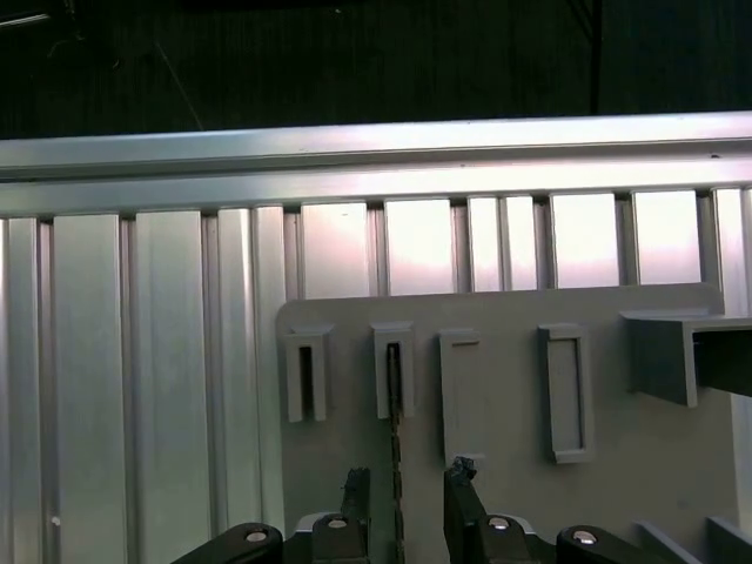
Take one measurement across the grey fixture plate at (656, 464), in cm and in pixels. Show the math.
Actual size ≈ 20.6 cm
Edge pixels: (283, 436), (731, 417)
Size in the image = √((731 - 283)² + (436 - 417)²) = 448 px
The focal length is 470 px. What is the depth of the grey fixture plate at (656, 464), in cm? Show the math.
Distance from the camera = focal length × actual size / size in the image = 470 × 20.6 / 448 = 21.6 cm
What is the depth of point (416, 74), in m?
1.062
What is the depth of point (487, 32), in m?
1.068
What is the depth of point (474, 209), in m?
0.220
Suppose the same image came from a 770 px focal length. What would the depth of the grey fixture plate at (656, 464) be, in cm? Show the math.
Distance from the camera = focal length × actual size / size in the image = 770 × 20.6 / 448 = 35.4 cm
